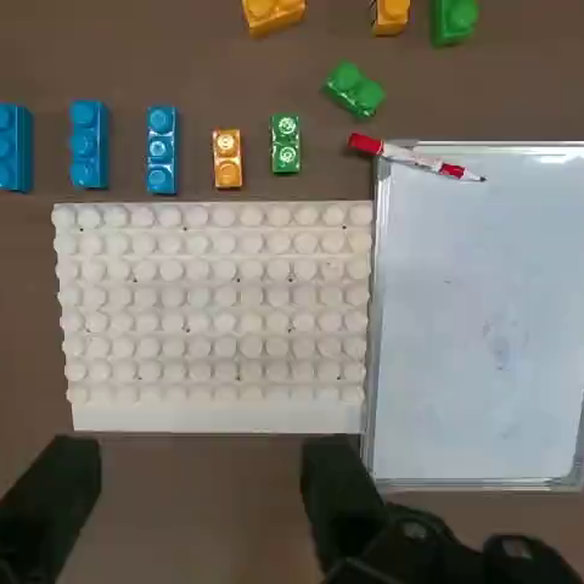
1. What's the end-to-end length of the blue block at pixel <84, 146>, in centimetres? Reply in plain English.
The real-world length of the blue block at pixel <84, 146> comes to approximately 9.2 cm.
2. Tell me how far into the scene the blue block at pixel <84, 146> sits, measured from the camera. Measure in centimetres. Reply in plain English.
The blue block at pixel <84, 146> has a depth from the camera of 51.6 cm.
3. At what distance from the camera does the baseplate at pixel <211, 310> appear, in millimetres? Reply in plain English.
Looking through the camera, the baseplate at pixel <211, 310> is about 569 mm away.
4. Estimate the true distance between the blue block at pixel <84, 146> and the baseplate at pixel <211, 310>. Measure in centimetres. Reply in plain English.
Measured point to point, the blue block at pixel <84, 146> and the baseplate at pixel <211, 310> are 23.4 cm apart.
